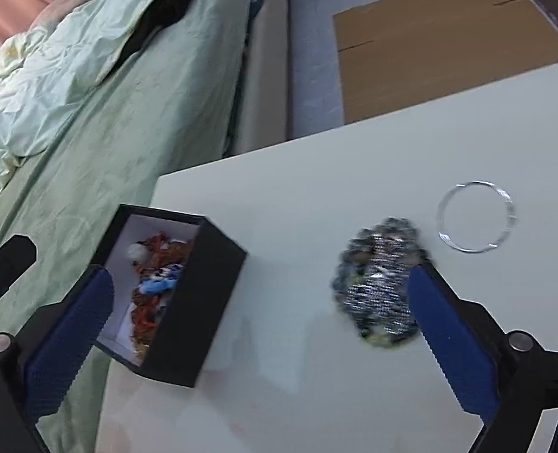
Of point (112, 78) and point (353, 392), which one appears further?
point (112, 78)

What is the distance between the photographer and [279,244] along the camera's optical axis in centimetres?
28.5

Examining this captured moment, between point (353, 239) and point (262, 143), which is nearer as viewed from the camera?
point (353, 239)

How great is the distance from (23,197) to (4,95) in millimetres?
668

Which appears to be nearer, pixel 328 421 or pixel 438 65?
pixel 328 421

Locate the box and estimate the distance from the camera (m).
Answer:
(193, 306), 0.245 m

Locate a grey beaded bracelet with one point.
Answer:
[377,289]

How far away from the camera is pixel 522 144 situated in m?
0.218

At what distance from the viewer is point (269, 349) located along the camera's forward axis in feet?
0.810

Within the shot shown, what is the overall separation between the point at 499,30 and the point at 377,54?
0.397 metres

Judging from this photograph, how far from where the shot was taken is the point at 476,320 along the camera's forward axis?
0.079 m

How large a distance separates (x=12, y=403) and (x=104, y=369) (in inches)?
11.72

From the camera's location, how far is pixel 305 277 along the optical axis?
0.261 metres

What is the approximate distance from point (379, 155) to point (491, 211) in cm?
10.1

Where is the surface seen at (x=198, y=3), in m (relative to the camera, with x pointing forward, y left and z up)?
(0.653, 0.168, 0.463)

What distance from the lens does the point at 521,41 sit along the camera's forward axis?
752 millimetres

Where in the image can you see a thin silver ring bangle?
(475, 216)

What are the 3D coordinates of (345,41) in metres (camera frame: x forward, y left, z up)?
(1.091, -0.230, 0.602)

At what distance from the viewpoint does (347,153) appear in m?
0.295

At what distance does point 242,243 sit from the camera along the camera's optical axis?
0.302m
